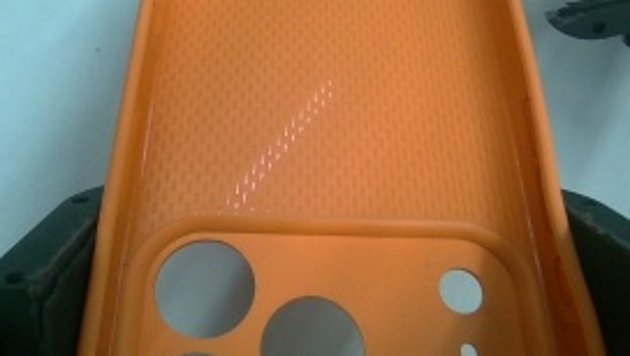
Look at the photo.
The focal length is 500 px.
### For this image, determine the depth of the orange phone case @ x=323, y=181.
Depth: 8.3 centimeters.

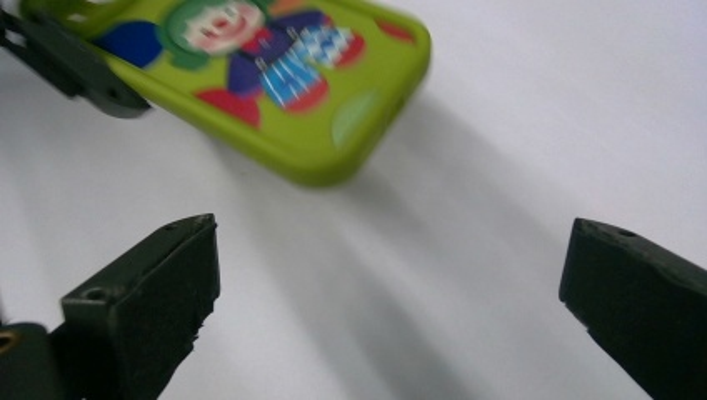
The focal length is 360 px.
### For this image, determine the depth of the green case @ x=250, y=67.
Depth: 12.1 centimeters.

